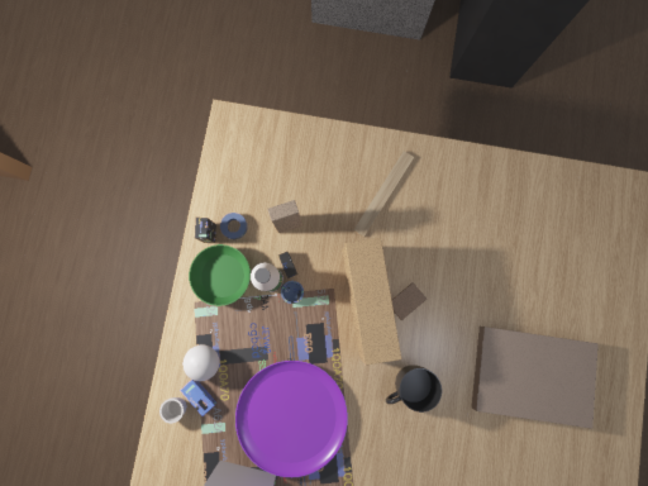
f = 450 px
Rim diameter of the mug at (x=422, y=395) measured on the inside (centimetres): 8.3
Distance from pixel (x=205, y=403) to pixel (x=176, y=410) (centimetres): 7.6
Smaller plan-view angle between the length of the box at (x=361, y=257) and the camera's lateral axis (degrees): 81
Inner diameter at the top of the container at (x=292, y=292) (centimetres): 4.3
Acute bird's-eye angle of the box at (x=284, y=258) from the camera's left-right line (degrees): 67
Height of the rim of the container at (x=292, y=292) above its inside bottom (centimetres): 1.9
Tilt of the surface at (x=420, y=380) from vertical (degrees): 89
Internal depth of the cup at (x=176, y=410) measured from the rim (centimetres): 3.5
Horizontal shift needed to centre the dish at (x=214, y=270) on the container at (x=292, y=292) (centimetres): 16.1
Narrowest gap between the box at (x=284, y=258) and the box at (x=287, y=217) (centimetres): 4.7
